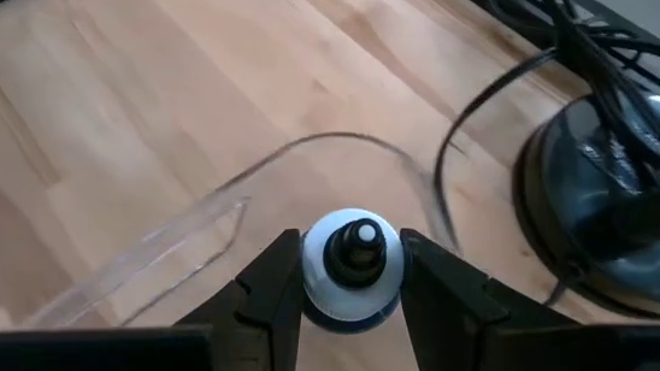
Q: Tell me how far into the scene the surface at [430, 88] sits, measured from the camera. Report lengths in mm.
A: Around 265 mm.
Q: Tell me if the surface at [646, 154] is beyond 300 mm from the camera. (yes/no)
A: No.
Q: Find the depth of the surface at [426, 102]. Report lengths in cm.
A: Around 26.0 cm.
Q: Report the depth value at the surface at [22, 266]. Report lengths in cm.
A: Around 20.6 cm.
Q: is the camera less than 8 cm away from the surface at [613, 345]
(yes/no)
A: Yes.
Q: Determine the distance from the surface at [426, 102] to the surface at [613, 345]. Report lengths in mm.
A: Around 236 mm.
